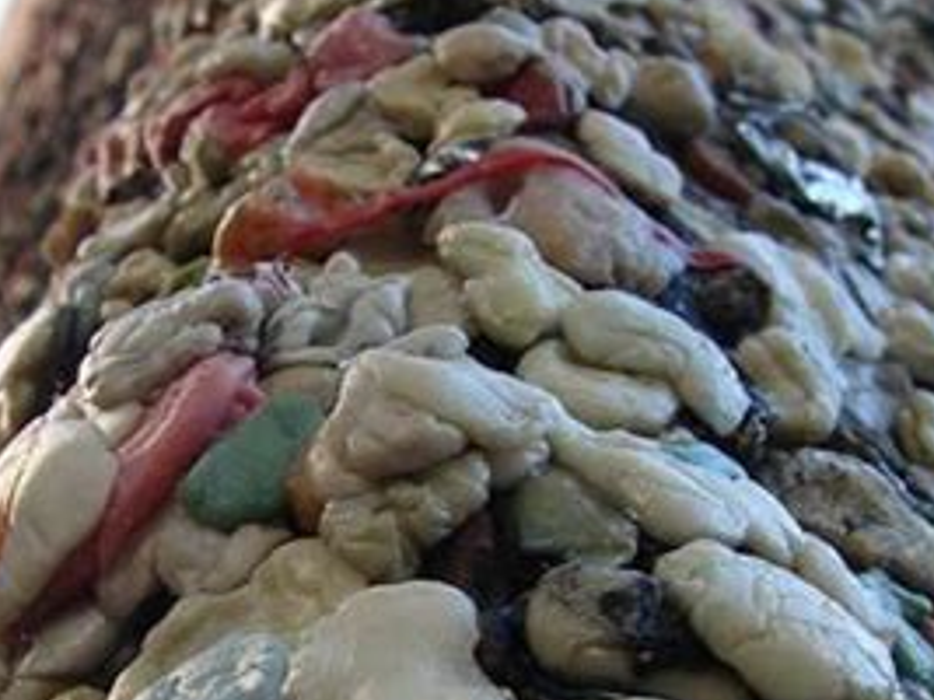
Between the green gum piece at (x=250, y=467) and the red gum strip at (x=351, y=218), what's the distance in millimetres? A rough figure will do. Just the number.
52
In terms of distance from the camera, does the surface at (x=330, y=635) exceed the red gum strip at (x=351, y=218)? (yes/no)
No.
I need to know: is the surface at (x=295, y=190) nearer the camera than the surface at (x=669, y=516) is? (yes/no)
No.
Next, the distance between the surface at (x=669, y=516) and the surface at (x=330, y=635). Report lengths in millimetres. A rough figure will do. Just the number.
37
Report the depth value at the green gum piece at (x=250, y=467). Report lengths in millimetres. A rough figure will do. Just the number.
307
Looking at this photo, what's the depth of the surface at (x=323, y=495) in millimetres? A rough figure will do. Just the number.
300
Distance, the surface at (x=295, y=190) to the surface at (x=323, y=495) in millimetres? A rough figure will do. Just the number.
66
